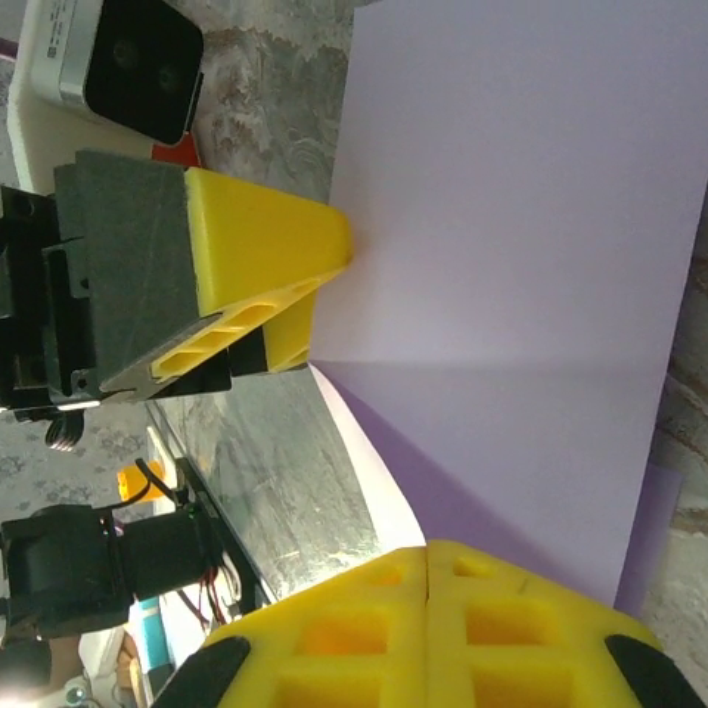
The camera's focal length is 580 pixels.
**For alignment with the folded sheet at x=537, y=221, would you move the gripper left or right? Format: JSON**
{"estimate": "right"}

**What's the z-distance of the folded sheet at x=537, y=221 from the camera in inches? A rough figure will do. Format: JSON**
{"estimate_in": 5}

